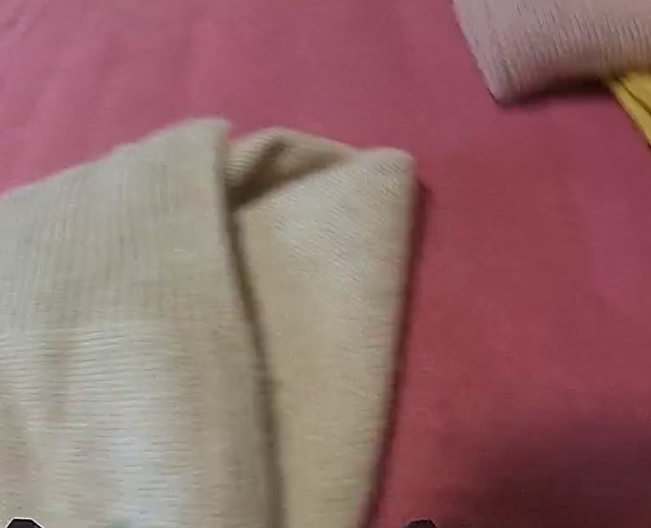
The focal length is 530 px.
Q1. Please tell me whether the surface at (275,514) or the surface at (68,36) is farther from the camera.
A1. surface at (68,36)

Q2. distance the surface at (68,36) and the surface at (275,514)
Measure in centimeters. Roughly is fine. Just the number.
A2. 36

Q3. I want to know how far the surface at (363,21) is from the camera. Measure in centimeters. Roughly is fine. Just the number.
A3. 26

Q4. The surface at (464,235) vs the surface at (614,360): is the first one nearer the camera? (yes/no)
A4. No.

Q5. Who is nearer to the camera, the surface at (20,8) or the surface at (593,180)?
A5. surface at (593,180)

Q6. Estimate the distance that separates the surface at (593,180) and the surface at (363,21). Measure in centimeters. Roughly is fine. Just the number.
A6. 14

